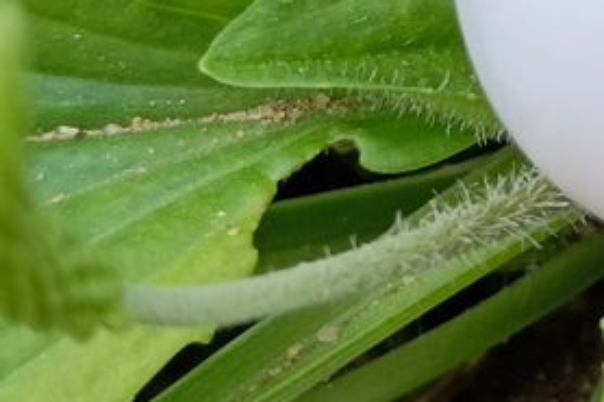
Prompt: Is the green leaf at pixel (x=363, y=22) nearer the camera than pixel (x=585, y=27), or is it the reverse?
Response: pixel (x=585, y=27)

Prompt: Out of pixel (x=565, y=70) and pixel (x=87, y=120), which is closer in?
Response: pixel (x=565, y=70)

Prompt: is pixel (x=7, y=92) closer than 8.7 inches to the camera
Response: yes

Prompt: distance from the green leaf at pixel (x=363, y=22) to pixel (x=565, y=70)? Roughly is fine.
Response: 1 inch

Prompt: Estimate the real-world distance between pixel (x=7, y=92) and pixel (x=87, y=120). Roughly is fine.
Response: 2 inches

